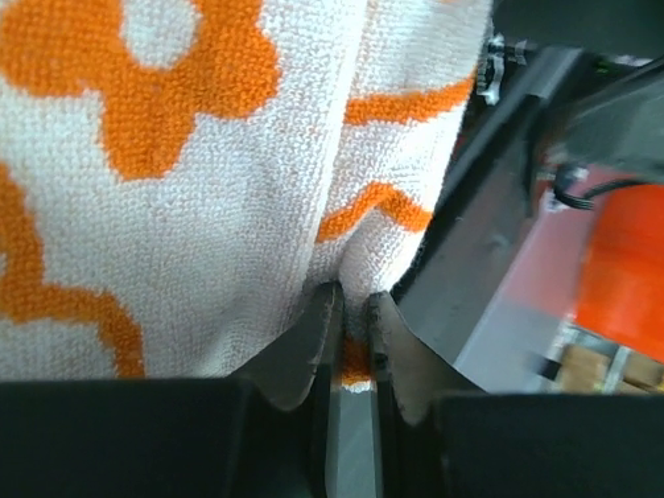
Query: Tell me the distance between the point at x=379, y=173 and the point at x=614, y=202. Give it in centimeters. Leave out the unit.
Result: 69.6
Query: Tell me the distance between the orange towel at pixel x=177, y=175 and the point at x=357, y=180. Give it in centimeters. Leave out the unit.
Result: 4.3
Query: Tell me the distance between the point at x=209, y=182 and the point at x=589, y=35. Give it in centimeters. Leave out the unit.
Result: 13.4
Query: Tell me the distance between the point at x=417, y=62 and the point at x=37, y=319. Give it in centimeters. Leave out the unit.
Result: 9.4
